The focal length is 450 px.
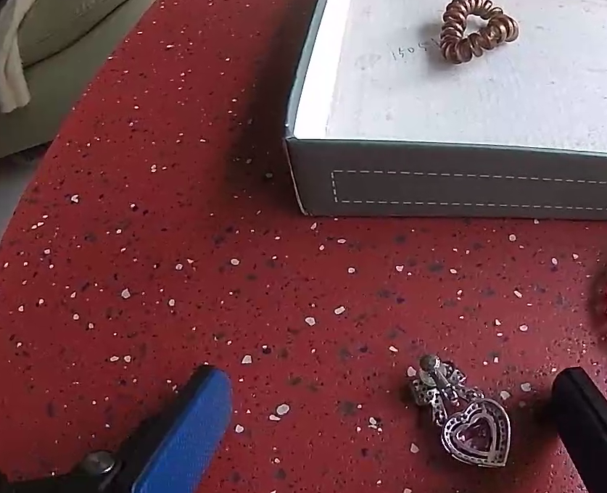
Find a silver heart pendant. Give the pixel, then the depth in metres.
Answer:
(462,422), 0.104 metres

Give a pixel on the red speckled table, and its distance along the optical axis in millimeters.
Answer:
(210, 261), 152 millimeters

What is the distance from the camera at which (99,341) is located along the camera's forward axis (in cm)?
14.3

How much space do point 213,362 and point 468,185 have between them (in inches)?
3.70

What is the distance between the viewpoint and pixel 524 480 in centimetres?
9.5

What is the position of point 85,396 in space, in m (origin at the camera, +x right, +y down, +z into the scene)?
(-0.075, 0.049, 0.132)

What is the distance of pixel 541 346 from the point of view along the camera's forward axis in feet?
0.377

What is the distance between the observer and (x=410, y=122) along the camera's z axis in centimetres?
17.0

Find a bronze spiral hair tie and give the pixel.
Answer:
(476,29)

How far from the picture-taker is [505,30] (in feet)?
0.568

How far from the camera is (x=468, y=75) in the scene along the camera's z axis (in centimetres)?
18.2

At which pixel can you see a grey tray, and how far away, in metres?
(566, 188), 0.121 metres

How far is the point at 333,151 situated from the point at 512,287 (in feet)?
0.225

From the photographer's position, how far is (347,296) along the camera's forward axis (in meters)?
0.136

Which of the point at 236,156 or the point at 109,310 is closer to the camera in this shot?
the point at 109,310

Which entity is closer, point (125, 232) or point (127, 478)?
point (127, 478)

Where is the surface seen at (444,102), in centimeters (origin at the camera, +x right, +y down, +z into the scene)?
(5.7, -6.1, 17.3)

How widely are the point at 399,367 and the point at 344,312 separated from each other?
0.024 m

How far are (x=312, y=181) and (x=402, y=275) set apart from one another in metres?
0.040

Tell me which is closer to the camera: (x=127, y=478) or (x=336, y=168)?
(x=127, y=478)

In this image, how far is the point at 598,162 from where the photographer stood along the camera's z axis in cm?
10.8
